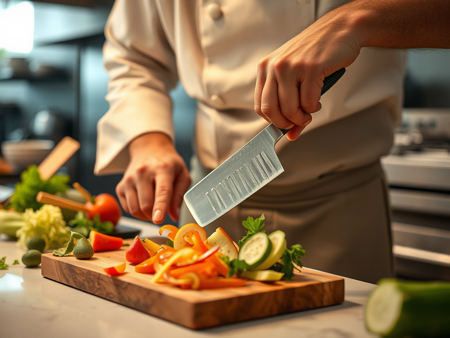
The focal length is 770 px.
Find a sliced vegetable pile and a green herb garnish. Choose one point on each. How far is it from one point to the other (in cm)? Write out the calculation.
Sliced vegetable pile: at (216, 256), depth ≈ 101.5 cm
Green herb garnish: at (34, 188), depth ≈ 152.3 cm
Difference in the image plane ≈ 37.2 cm
Depth difference = 152.3 - 101.5 = 50.8 cm
Straight-line distance = √(difference in the image plane² + depth difference²) = √(37.2² + 50.8²) = 63.0 cm
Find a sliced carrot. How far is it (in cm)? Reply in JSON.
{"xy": [221, 283], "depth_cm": 97.4}
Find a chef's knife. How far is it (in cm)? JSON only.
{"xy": [242, 172], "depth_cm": 113.1}
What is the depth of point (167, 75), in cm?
169.3
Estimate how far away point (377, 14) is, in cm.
108.0
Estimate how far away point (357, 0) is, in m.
1.10
